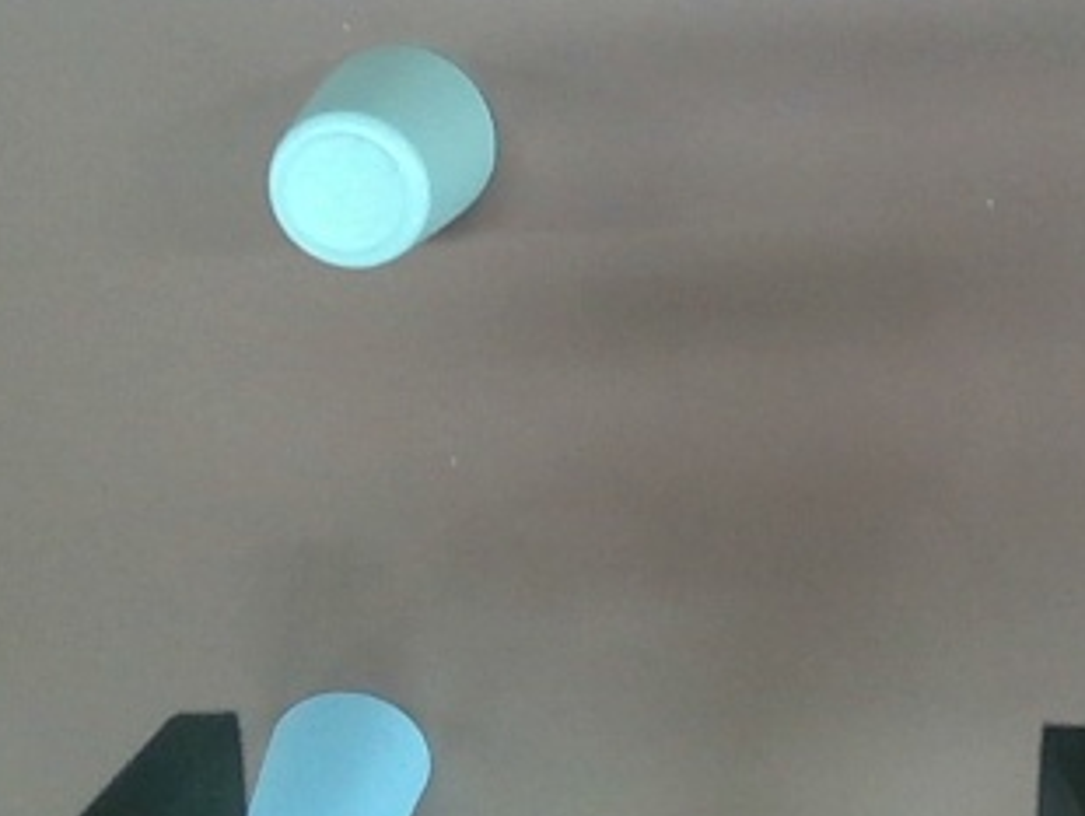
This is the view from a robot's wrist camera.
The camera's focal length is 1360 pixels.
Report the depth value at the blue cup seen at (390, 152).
46.4cm

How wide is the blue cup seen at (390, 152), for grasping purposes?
6.4cm

